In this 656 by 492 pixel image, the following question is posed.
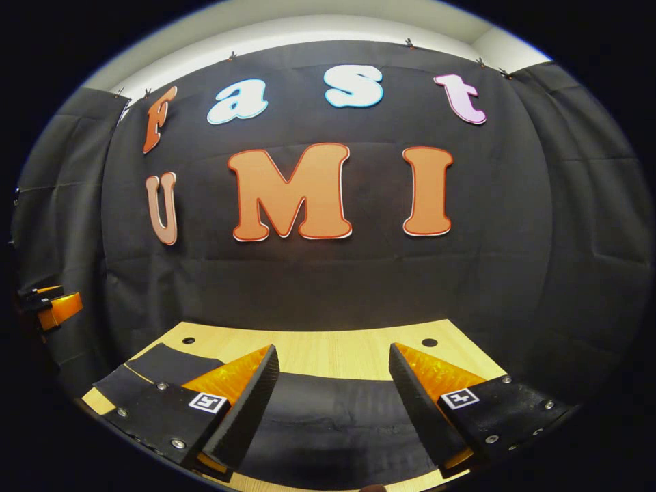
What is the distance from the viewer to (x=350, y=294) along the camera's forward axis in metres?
0.700

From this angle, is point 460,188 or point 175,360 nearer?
point 175,360

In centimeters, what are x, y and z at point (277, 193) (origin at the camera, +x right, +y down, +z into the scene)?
(-14.3, -17.2, 59.8)

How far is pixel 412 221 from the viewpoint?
64.2cm

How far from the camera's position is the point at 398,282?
694 mm

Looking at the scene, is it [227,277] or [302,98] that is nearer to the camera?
[302,98]

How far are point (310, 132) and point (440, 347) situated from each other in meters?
0.863

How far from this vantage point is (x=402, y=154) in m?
0.589

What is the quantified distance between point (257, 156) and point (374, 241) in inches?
17.94

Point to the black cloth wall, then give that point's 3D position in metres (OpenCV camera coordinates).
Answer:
[326, 274], at (-0.003, 0.101, 0.679)

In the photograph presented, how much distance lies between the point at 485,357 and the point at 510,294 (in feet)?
1.103

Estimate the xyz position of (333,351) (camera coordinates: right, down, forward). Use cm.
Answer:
(1.8, 37.6, 61.5)

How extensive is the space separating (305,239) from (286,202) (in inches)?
5.35

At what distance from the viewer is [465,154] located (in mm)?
585

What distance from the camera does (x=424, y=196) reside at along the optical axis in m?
0.620

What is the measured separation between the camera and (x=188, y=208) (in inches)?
24.82

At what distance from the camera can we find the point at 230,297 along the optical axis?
709 millimetres

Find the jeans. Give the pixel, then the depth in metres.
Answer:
(162, 366), 0.409 metres

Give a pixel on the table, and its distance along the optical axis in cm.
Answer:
(326, 349), 62.7 cm
